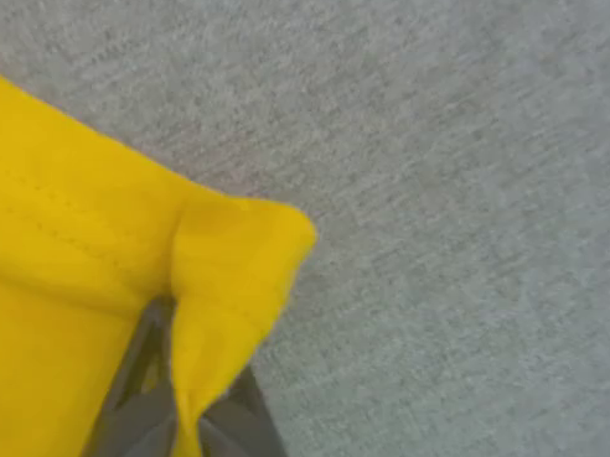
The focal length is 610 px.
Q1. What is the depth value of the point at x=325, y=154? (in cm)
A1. The distance from the camera to the point at x=325, y=154 is 10.4 centimetres.

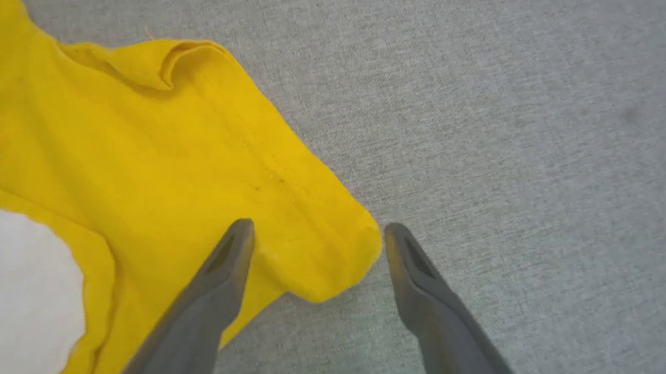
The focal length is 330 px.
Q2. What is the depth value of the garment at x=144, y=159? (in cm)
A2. The distance from the camera to the garment at x=144, y=159 is 11.6 centimetres.

